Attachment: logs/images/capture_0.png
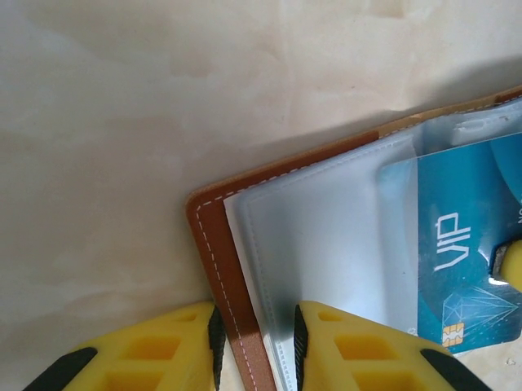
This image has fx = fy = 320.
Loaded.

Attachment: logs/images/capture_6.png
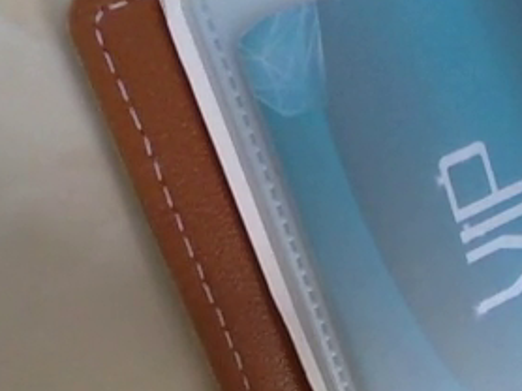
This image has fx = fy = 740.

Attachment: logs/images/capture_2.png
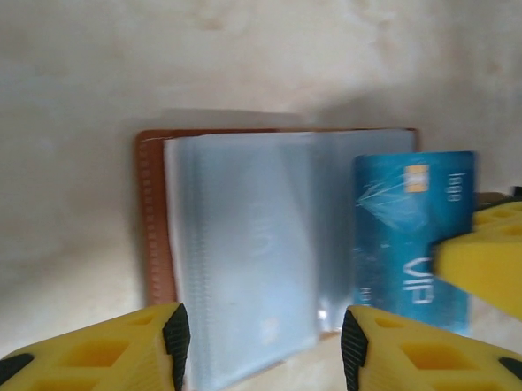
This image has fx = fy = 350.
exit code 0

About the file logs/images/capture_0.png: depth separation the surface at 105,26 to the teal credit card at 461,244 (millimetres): 42
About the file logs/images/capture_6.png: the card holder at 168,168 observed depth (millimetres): 80
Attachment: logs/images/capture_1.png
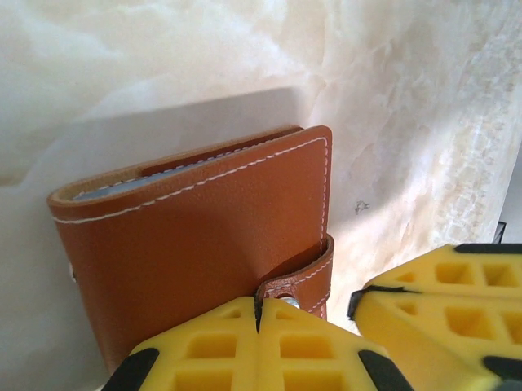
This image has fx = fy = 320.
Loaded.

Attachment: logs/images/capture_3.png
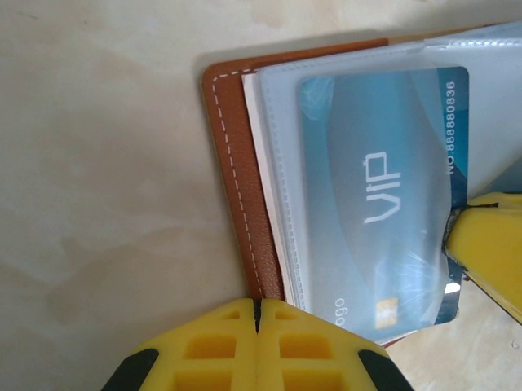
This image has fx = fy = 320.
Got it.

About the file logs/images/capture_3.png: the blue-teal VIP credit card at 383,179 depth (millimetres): 91
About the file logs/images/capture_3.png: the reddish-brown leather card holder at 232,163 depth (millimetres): 80
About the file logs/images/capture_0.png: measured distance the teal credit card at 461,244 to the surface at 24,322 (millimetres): 125
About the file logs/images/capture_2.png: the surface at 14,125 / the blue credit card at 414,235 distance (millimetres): 144
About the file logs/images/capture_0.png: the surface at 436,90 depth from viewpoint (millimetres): 99
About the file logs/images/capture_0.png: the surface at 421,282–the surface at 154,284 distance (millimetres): 86
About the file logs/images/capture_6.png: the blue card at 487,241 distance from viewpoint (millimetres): 89
